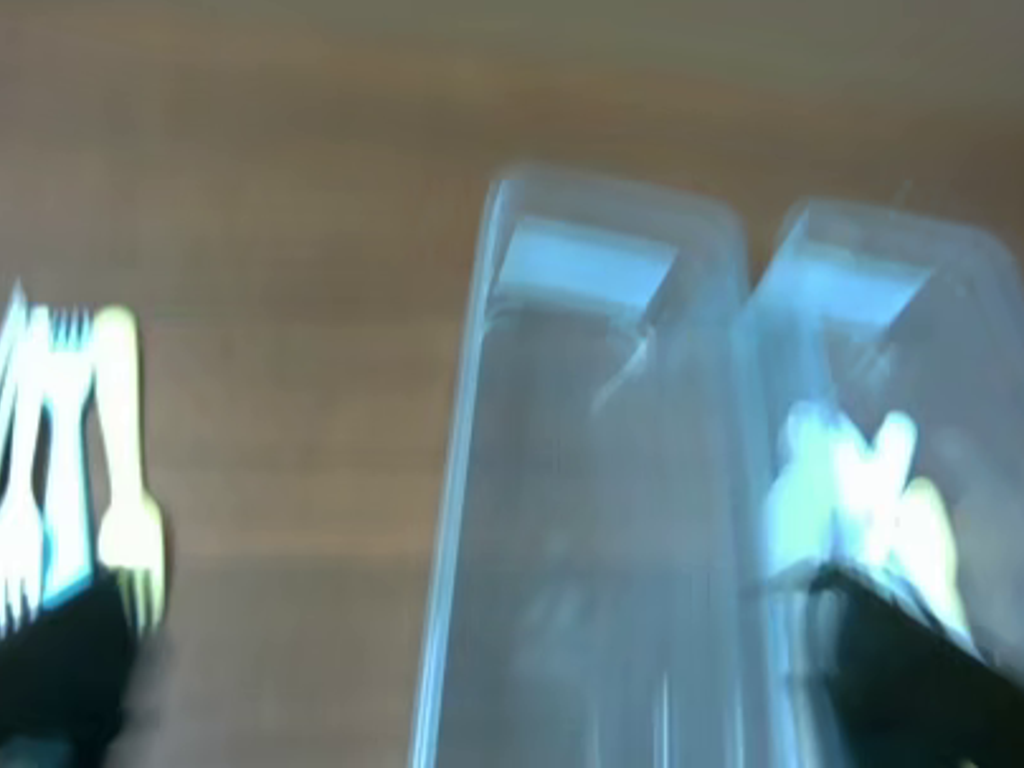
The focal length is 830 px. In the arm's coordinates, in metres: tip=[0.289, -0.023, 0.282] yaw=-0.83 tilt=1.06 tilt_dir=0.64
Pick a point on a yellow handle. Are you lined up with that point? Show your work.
Yellow handle: pixel (115, 345)
Going straight down, the gripper lands: below the image
Gap right in the image: about -0.141 m
Gap up in the image: about 0.197 m
Image right, in the arm's axes = (cos(yaw), sin(yaw)) = (cos(-0.83), sin(-0.83)) = (0.675, -0.738)
Image up, in the arm's axes = (-sin(yaw), cos(yaw)) = (0.738, 0.675)
Move = gap right * image right + gap up * image up = -0.141 * (0.675, -0.738) + 0.197 * (0.738, 0.675) = (0.050, 0.237) m
Target = tip + move = (0.289, -0.023) + (0.050, 0.237) = (0.339, 0.214) m
Distance to move = sqrt(0.050^2 + 0.237^2) = 0.242 m
Lined up (within 0.02 m)? 0.242 >= 0.02, so no
